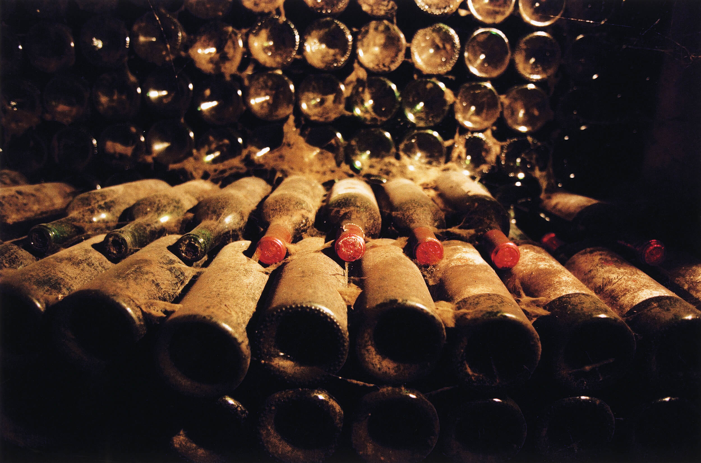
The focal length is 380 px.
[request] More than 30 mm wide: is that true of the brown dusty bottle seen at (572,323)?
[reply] yes
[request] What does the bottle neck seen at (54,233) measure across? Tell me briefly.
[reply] Best guess: 25 mm.
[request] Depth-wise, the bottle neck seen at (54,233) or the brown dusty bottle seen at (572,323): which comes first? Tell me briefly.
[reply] Looks like the brown dusty bottle.
